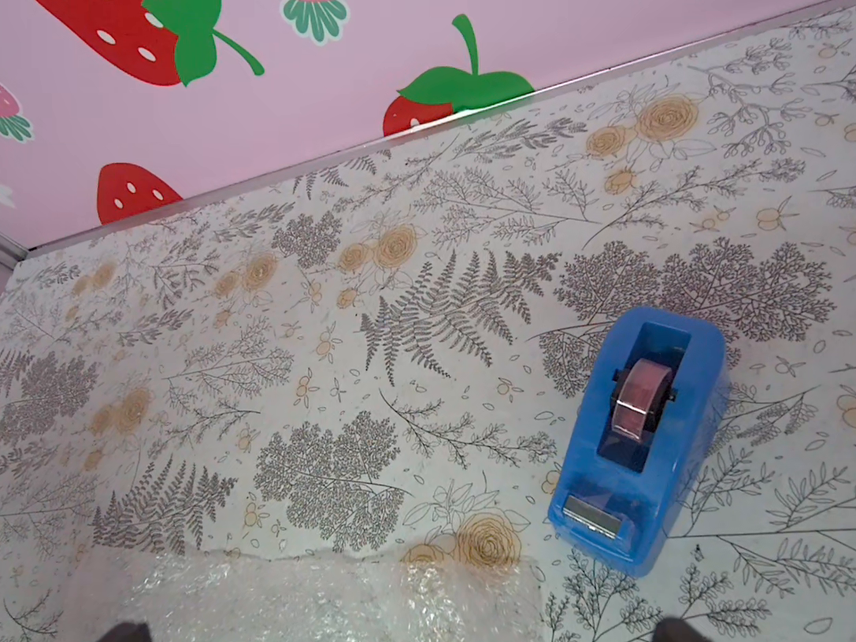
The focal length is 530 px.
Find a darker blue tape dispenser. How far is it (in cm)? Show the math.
Location: (659, 388)
Edges: (590, 554), (687, 318)
Size in the image = √((687 - 590)² + (554 - 318)²) = 255 px
True size ≈ 11.7 cm
Depth = focal length × true size / size in the image = 530 × 11.7 / 255 = 24.3 cm
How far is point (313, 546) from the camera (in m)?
0.358
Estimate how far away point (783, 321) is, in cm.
28.6
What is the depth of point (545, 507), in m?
0.301
